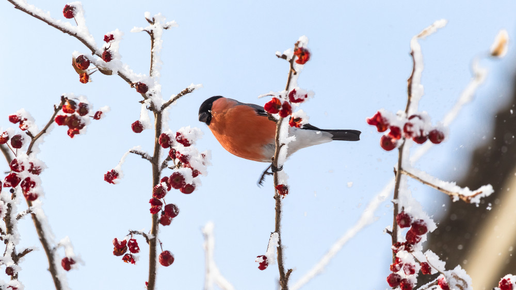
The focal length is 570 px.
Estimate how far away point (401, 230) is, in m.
0.582
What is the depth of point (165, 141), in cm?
67.8
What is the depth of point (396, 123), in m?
0.516
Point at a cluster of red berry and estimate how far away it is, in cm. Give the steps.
Location: (407, 127)
Edges: (367, 123), (444, 133)
Size in pixels = √((444 - 367)² + (133 - 123)²) = 78 px
Physical size ≈ 7.1 cm
Depth = focal length × physical size / size in pixels = 570 × 7.1 / 78 = 51.9 cm
